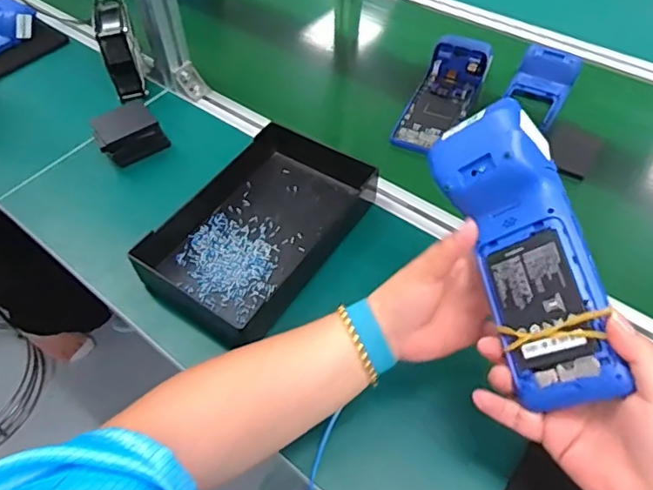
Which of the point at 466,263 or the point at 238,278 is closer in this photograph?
the point at 466,263

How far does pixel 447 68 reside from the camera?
31.50 inches

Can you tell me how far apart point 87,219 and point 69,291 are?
62.3 centimetres

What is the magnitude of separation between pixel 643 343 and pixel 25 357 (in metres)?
1.288

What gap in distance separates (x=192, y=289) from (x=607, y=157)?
679mm

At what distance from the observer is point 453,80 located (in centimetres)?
79.7

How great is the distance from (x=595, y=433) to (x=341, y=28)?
0.907 metres

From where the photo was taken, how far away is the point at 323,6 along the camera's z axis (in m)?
1.634

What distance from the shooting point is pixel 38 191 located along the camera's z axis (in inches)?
26.94

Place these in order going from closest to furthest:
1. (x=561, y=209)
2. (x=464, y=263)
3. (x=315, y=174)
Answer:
1. (x=561, y=209)
2. (x=464, y=263)
3. (x=315, y=174)

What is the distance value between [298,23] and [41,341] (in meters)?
1.144

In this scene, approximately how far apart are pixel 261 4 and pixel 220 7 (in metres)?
0.138

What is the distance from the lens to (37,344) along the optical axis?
1.251 metres

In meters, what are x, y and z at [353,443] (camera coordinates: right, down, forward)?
(0.024, 0.184, 0.516)

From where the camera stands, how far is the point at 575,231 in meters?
0.400

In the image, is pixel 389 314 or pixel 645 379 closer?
pixel 645 379

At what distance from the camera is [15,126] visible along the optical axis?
0.848 metres

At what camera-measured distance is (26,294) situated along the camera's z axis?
111.6 centimetres

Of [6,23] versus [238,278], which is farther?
[6,23]

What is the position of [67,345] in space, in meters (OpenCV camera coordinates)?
(-0.626, 0.242, 1.288)

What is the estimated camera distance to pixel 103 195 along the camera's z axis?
27.09 inches

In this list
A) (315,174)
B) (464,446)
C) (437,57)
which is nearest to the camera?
(464,446)

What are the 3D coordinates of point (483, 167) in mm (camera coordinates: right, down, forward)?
(120, -60, 421)
